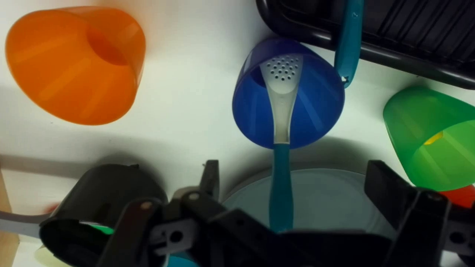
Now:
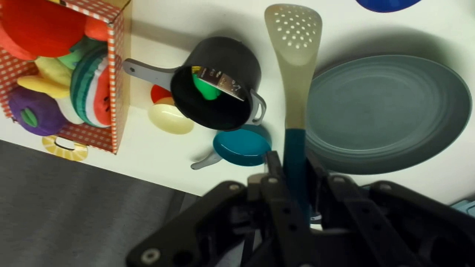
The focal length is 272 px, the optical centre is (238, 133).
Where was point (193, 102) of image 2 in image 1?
[88, 241]
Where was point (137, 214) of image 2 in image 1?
out of view
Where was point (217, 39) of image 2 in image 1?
[103, 169]
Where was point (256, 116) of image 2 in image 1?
hidden
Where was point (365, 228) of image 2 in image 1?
on the gripper
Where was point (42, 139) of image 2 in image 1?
out of view
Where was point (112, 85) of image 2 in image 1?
out of view
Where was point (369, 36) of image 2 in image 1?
hidden
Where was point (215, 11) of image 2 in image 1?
[97, 138]
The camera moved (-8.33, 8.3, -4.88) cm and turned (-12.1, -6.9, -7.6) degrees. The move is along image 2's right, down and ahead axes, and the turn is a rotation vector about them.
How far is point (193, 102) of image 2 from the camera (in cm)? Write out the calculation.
Match in image 1: (88, 241)
Lens distortion: small
With the camera's turn undone = (88, 241) rotated by (12.1, 6.9, 7.6) degrees = (127, 159)
Parallax in x = 127 - 193 = -66 px
Pixels from centre = 127 - 238 = -111 px
Depth = (focal length * move right - pixels from centre * move ahead) / parallax = (272 * (-8.33) - (-111) * (-4.88)) / (-66) = (-2265.76 - 541.68) / (-66) = -2807.44 / (-66) = 42.5 cm
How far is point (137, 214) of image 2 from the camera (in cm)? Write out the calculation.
Match in image 1: out of view, so can't triangulate
Estimated depth ~ 113.5 cm
